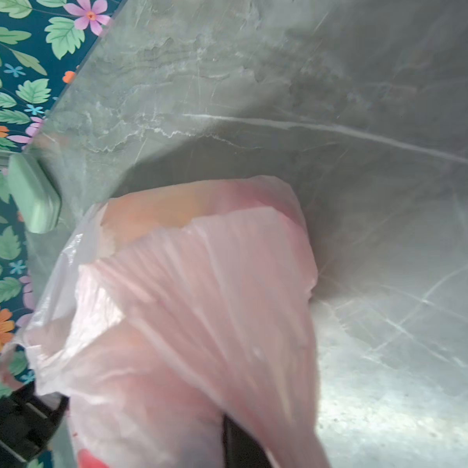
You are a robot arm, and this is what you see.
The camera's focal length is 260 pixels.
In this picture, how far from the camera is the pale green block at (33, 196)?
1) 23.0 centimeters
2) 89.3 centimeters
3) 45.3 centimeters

3

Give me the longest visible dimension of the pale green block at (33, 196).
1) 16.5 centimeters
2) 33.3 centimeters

1

